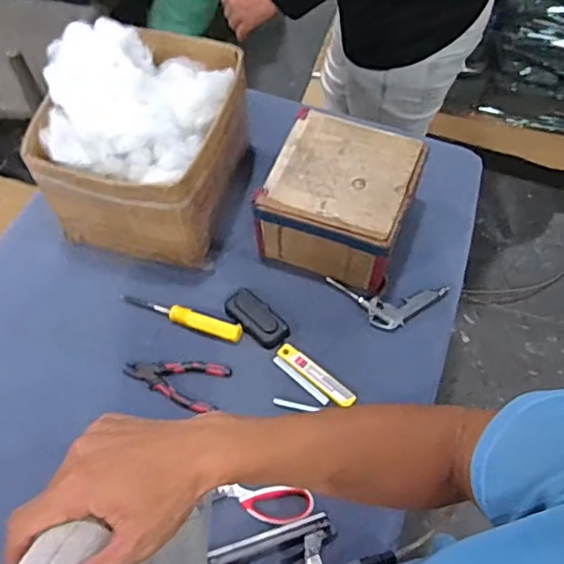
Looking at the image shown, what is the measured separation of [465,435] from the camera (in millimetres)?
418

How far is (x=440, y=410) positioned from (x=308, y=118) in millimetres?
614

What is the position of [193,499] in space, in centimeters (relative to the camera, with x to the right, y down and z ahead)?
(-5.6, 13.7, 33.9)

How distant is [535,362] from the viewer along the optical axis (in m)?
1.605

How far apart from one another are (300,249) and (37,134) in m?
0.422

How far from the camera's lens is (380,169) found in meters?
0.860

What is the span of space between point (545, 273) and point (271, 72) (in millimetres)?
1476

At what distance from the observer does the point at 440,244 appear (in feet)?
3.180

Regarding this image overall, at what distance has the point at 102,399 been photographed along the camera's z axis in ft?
2.608

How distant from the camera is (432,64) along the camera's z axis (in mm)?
1094

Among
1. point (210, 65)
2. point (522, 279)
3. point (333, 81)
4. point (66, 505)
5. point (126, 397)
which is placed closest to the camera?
point (66, 505)

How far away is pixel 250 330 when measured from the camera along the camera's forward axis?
83.9cm

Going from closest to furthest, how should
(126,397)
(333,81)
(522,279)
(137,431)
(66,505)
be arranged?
(66,505) → (137,431) → (126,397) → (333,81) → (522,279)

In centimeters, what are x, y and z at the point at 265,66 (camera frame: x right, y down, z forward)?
(-7.0, -95.2, 252.3)

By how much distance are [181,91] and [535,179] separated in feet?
5.072

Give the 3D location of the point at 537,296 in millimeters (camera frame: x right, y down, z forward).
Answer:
(835, 49, 1780)

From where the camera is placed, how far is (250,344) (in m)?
0.829

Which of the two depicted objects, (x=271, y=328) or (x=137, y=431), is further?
(x=271, y=328)

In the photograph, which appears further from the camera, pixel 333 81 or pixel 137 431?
pixel 333 81

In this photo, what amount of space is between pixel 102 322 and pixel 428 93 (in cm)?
77.5

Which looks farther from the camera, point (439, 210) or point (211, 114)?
point (439, 210)

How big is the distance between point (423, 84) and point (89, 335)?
2.619 ft

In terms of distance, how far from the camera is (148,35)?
0.924 m
